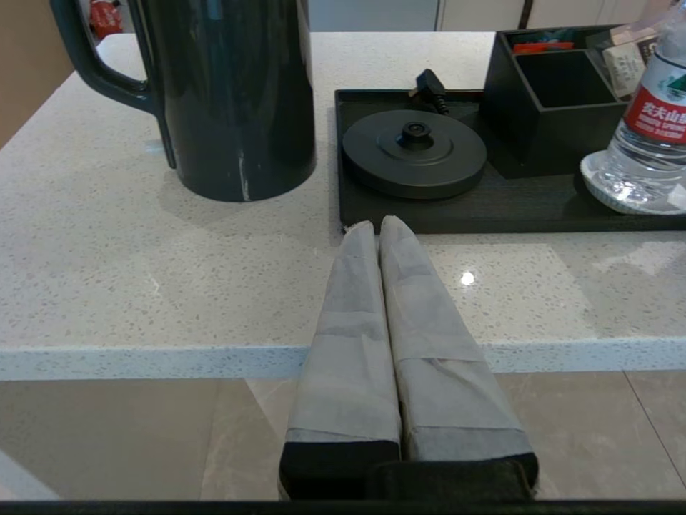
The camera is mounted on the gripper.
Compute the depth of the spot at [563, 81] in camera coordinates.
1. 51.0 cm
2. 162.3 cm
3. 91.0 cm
1

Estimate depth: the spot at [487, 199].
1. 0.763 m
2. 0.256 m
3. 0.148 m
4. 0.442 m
4

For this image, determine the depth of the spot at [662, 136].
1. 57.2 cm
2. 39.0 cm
2

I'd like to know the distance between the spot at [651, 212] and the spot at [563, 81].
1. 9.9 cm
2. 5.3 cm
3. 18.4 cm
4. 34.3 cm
3

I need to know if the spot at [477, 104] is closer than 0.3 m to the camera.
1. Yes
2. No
2

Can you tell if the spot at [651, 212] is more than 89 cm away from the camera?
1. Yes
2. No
2

